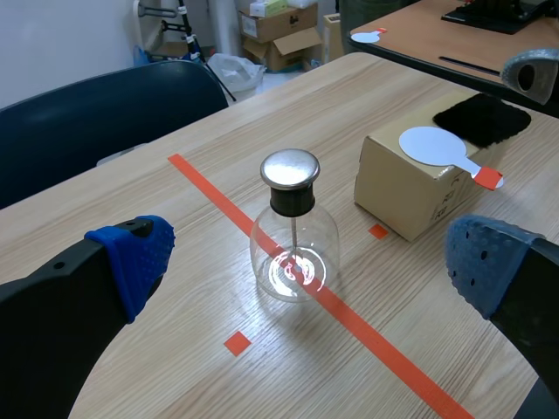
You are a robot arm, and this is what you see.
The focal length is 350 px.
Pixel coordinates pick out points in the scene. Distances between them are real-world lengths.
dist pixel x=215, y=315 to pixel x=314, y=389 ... 123 millimetres
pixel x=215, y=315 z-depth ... 355 millimetres
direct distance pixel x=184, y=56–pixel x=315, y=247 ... 2073 millimetres
